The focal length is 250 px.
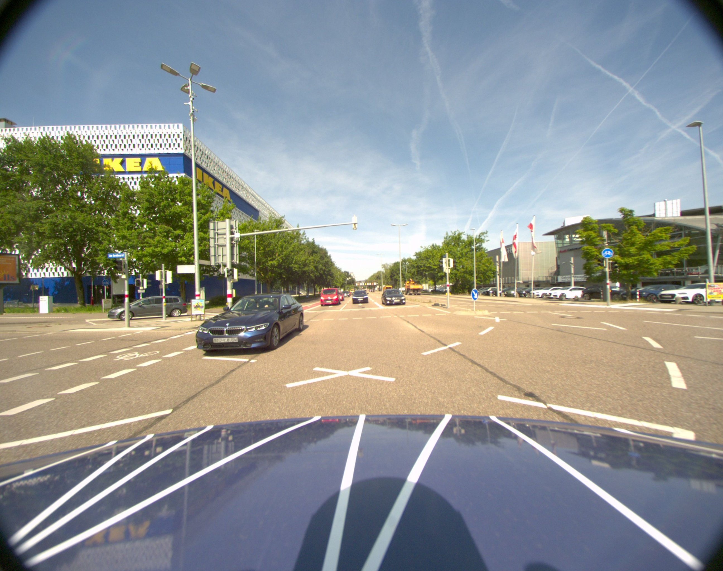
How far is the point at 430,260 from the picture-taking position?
47908 mm

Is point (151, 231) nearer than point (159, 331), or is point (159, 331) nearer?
point (159, 331)

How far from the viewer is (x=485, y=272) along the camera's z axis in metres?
43.8

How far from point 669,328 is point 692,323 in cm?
209

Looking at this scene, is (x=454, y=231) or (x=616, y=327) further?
(x=454, y=231)

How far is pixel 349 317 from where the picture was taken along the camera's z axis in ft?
49.1

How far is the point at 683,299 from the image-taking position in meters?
16.3

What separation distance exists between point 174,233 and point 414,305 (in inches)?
973

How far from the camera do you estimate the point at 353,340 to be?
798 centimetres

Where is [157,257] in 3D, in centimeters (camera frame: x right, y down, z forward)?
(-2029, -304, 2510)

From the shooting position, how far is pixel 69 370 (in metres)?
5.88

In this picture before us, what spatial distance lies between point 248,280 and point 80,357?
60.2 metres

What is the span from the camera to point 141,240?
24419 mm

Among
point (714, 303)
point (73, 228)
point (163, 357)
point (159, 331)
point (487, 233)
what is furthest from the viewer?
point (487, 233)

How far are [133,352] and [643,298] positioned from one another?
1092 inches

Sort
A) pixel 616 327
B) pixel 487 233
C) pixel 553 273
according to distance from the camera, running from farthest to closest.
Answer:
pixel 553 273, pixel 487 233, pixel 616 327

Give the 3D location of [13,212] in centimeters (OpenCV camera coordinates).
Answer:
(-3162, -682, 2300)

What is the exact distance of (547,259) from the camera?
193 ft

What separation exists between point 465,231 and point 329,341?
50877mm

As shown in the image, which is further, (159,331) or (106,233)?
(106,233)

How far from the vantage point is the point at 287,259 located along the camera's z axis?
121 feet

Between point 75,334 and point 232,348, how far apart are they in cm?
1087

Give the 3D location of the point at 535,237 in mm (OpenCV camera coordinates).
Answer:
(18308, -5420, 26894)
